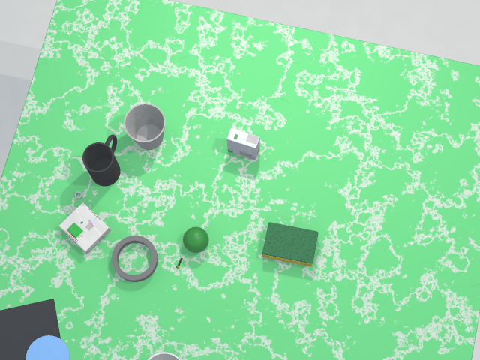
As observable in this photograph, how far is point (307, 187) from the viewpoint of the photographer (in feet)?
7.338

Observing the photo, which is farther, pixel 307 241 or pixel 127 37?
pixel 127 37

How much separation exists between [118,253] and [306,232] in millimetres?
412

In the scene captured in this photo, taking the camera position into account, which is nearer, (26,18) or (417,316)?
(417,316)

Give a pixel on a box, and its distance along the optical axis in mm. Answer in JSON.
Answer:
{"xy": [85, 228], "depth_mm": 2189}

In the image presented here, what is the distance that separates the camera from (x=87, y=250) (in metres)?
2.185

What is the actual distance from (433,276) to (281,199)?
1.219 feet

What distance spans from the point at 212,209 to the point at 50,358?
492mm

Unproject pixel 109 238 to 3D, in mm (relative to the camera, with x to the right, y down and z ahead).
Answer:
(-287, 130, 2211)

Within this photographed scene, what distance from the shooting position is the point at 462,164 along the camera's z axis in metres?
2.246

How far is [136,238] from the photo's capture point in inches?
86.07

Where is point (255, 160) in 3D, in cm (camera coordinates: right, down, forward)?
(3.4, -4.5, 225.3)

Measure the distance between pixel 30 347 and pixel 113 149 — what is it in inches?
19.34

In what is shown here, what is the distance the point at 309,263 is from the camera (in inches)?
84.98

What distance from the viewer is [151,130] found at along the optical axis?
89.53 inches

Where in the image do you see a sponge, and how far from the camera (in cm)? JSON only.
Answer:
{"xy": [290, 244], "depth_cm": 216.3}

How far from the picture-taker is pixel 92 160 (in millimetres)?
2227

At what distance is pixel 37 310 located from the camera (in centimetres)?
200.2

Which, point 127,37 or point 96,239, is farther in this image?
point 127,37
